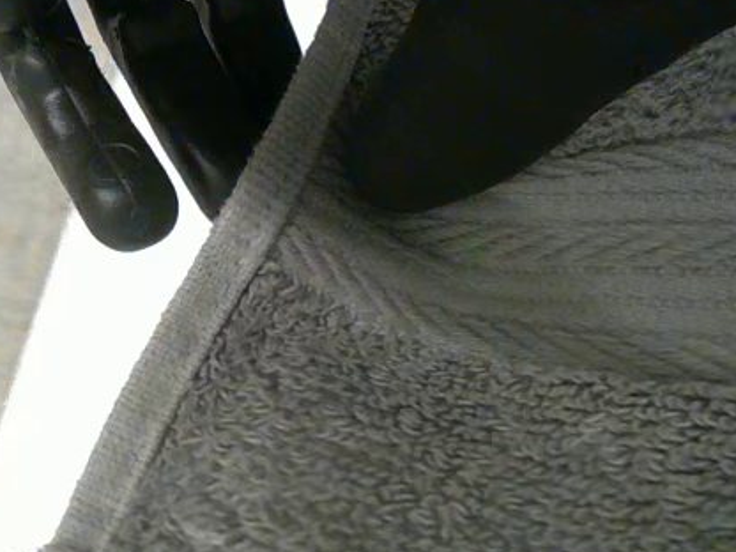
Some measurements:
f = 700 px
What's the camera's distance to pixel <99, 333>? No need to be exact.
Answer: ~0.42 m
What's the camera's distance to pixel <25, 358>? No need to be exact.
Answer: ~0.49 m
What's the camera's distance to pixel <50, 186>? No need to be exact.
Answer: ~0.50 m
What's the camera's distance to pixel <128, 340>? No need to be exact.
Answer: ~0.39 m
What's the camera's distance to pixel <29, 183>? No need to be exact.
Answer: ~0.49 m
